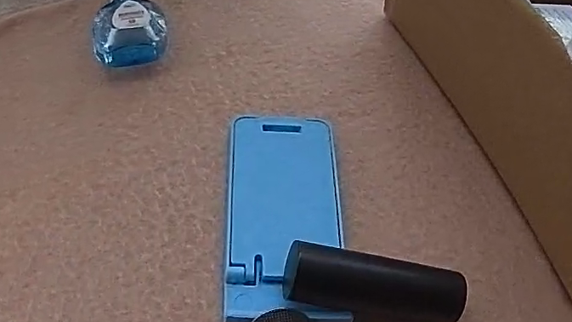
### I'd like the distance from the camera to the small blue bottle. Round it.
~18 cm

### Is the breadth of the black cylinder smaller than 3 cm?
Yep

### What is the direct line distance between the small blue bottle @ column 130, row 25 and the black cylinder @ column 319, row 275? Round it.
~11 cm

